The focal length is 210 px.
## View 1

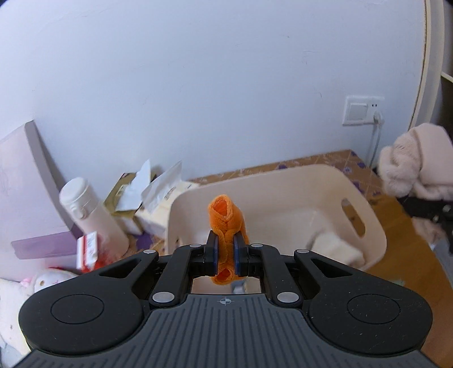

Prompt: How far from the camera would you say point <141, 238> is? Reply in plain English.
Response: Its depth is about 41.9 cm.

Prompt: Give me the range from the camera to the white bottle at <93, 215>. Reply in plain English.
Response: Looks like 29.9 cm.

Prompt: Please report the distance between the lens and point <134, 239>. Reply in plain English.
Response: Depth: 41.8 cm.

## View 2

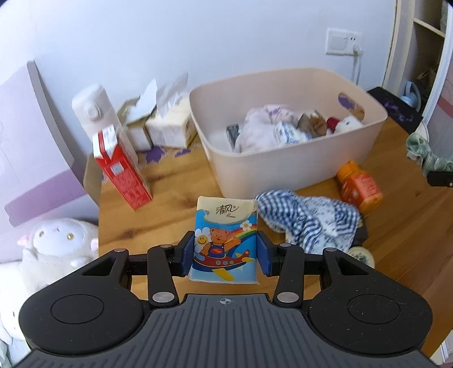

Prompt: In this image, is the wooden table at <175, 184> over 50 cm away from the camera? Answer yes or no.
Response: no

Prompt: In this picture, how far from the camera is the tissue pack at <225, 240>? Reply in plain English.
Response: The depth is 13.2 cm.

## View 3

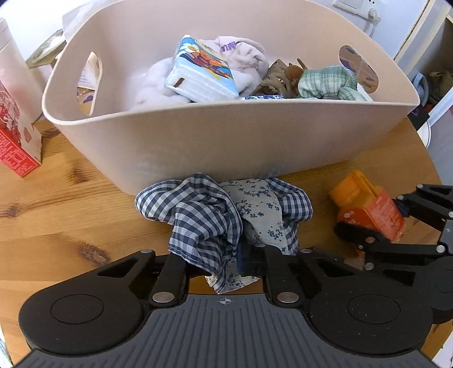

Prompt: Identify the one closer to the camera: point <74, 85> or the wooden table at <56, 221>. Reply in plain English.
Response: That's point <74, 85>.

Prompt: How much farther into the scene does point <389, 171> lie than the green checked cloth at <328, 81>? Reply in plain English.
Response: It's 8.9 cm farther away.

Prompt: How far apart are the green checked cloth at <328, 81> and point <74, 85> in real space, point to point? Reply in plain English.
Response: Best guess: 20.0 cm.

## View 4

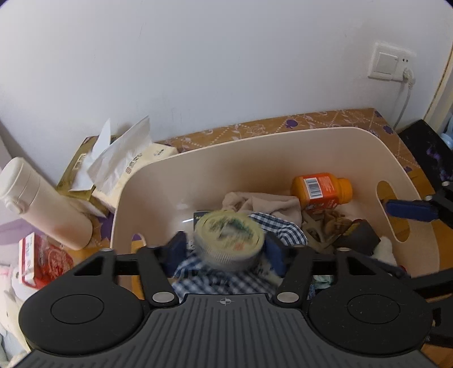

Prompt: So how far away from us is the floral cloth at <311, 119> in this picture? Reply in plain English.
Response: Its depth is about 41.3 cm.

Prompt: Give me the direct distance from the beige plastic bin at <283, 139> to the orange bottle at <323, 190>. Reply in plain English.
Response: That's roughly 9.0 cm.

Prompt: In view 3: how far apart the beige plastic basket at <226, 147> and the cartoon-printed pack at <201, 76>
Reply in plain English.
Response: Roughly 4.9 cm.

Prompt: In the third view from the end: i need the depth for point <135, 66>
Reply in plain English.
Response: I'd estimate 39.6 cm.

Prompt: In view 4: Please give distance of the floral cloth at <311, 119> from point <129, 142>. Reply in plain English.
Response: Straight line: 36.1 cm.

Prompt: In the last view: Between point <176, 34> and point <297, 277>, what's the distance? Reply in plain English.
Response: Around 33.5 cm, point to point.

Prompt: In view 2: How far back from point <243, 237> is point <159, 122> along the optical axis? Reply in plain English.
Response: Estimated 23.3 cm.

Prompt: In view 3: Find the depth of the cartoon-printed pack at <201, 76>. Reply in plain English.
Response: Roughly 11.7 cm from the viewpoint.

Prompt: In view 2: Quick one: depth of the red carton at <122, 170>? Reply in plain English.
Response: 25.8 cm.

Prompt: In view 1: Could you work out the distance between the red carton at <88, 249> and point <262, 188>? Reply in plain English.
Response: They're about 30.6 cm apart.

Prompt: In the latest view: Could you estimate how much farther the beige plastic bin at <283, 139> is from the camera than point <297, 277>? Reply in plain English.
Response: By about 15.2 cm.

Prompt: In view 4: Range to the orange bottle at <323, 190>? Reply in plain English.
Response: The depth is 25.5 cm.

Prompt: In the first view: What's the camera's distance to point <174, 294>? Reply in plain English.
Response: 6.2 cm.

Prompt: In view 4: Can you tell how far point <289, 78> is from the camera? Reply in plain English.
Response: Close to 34.1 cm.

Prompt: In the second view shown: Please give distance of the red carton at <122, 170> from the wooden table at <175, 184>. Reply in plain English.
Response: I'd say 11.1 cm.

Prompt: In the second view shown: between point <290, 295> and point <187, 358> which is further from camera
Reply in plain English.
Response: Point <290, 295> is the farther one.

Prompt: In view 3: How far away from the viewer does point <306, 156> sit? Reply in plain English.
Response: Close to 16.9 cm.

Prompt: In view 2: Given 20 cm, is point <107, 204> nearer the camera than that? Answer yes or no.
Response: no

